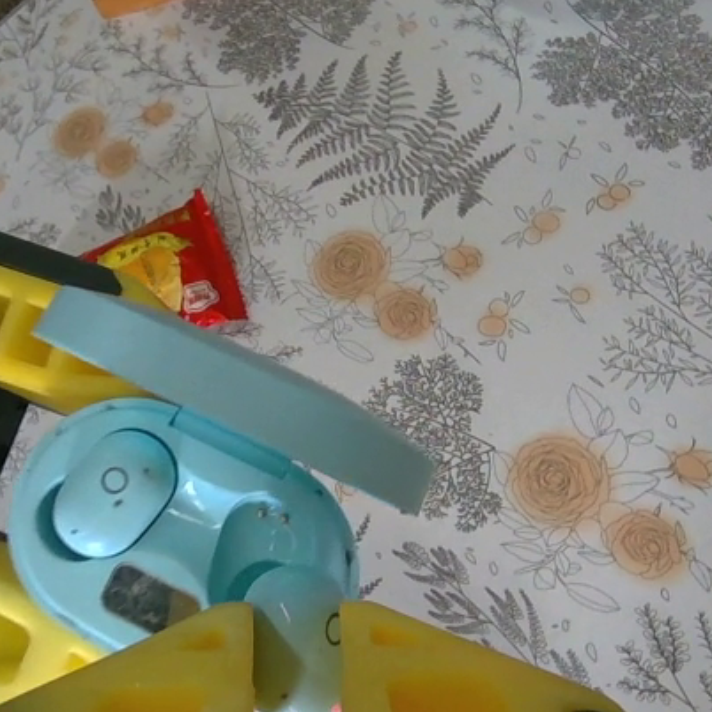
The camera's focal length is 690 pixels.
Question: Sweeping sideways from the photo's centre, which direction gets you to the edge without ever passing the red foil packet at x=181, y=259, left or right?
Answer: right

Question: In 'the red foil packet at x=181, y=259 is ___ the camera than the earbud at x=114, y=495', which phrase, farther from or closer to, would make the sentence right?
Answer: farther from

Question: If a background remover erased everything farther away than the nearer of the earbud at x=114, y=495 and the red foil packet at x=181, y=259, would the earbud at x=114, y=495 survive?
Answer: yes

